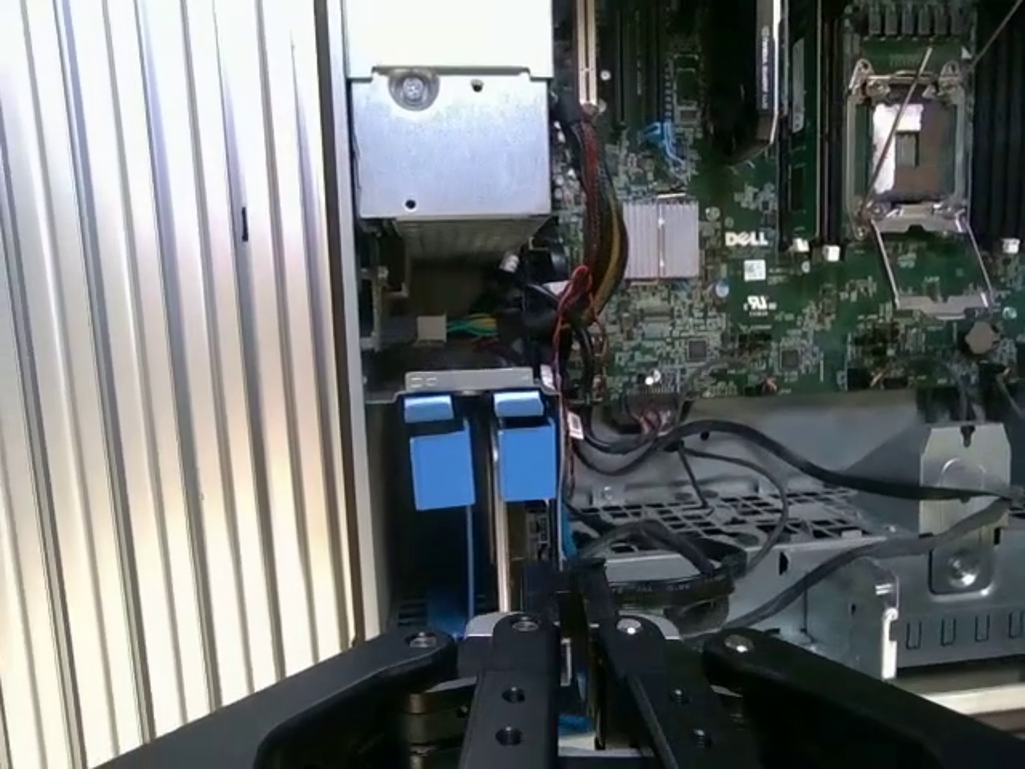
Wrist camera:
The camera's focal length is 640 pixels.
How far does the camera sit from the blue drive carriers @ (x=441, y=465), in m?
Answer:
Approximately 0.220 m.
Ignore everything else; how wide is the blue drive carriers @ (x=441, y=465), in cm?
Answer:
Approximately 2.1 cm.
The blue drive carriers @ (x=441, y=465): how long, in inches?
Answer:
Approximately 1.6 in.
